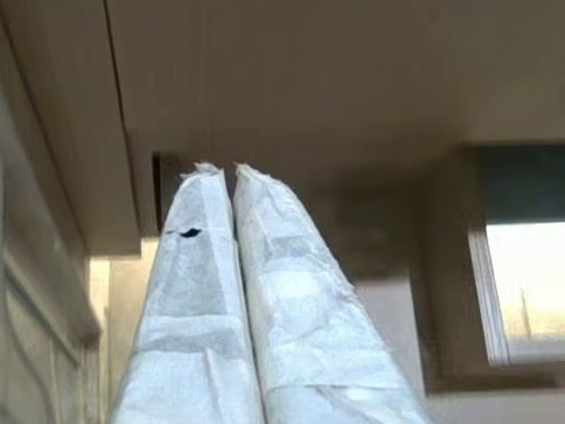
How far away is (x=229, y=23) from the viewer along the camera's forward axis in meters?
0.43

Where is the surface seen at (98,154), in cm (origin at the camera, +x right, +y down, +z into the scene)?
(-14.5, -4.3, 57.1)

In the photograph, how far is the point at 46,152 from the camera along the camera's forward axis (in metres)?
0.53

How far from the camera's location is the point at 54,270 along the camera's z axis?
0.63 m

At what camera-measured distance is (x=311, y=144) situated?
0.60m

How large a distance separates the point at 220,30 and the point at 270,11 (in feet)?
0.11

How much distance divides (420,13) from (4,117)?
0.24m

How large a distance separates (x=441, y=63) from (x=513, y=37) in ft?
0.14

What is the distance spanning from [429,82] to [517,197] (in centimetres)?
41.2

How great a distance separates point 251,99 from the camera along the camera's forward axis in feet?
1.71

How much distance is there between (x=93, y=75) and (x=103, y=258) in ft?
1.23

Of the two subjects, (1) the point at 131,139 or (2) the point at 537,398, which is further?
(2) the point at 537,398

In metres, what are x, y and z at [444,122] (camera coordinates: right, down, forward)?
(0.114, -0.065, 0.589)

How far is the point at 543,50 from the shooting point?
0.50m

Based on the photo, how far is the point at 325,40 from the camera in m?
0.46

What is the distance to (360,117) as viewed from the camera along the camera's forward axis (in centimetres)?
56.4

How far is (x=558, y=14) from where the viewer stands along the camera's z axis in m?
0.47

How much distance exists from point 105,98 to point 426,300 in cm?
42.8

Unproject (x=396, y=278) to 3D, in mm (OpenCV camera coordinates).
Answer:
(110, 70, 800)
